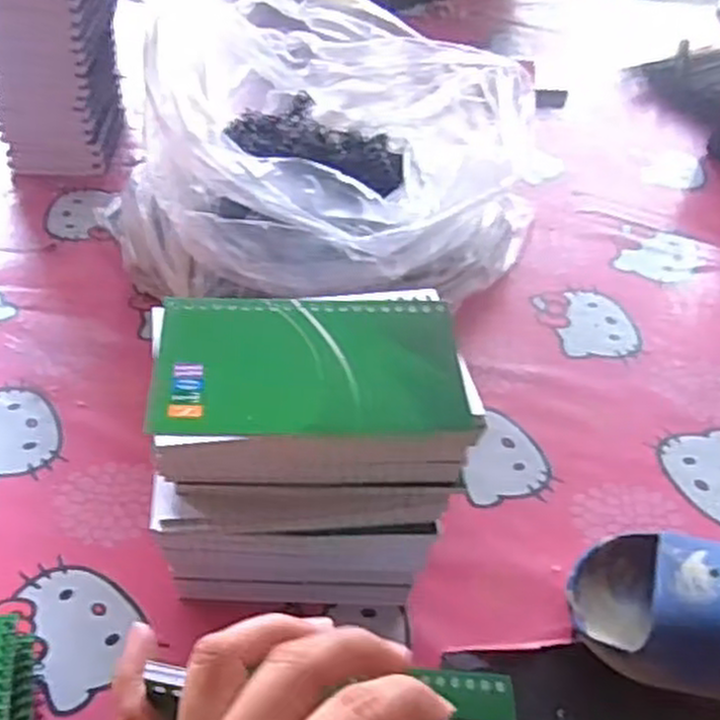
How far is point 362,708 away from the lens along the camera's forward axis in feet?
0.75

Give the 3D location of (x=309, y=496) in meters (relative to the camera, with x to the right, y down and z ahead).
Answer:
(-0.023, 0.061, 0.359)

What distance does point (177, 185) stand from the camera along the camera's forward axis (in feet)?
1.77

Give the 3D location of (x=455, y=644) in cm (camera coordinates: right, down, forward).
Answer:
(5.1, 15.4, 43.6)

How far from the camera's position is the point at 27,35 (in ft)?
2.17

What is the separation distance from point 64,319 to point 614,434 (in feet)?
1.35

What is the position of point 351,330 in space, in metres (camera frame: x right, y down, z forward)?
(-0.004, -0.013, 0.358)

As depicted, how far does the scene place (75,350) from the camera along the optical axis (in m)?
0.58

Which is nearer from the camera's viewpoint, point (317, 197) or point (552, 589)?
point (552, 589)

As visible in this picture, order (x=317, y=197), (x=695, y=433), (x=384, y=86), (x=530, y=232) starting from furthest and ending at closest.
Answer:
(x=530, y=232), (x=384, y=86), (x=695, y=433), (x=317, y=197)

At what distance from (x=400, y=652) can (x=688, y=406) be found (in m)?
0.39

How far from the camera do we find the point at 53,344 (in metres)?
0.58

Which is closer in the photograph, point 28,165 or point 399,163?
point 399,163

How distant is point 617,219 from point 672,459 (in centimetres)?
28.5

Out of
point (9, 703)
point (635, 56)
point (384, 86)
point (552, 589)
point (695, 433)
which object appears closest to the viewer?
point (9, 703)

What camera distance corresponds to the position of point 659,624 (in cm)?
41.5

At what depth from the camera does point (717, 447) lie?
556mm

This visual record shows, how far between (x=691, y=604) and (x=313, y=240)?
1.000 ft

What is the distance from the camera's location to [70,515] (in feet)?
1.56

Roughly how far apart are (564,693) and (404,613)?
9.1cm

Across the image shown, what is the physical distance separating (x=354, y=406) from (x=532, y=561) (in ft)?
0.69

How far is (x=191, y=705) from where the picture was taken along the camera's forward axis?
0.24m

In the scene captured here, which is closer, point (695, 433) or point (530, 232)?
point (695, 433)
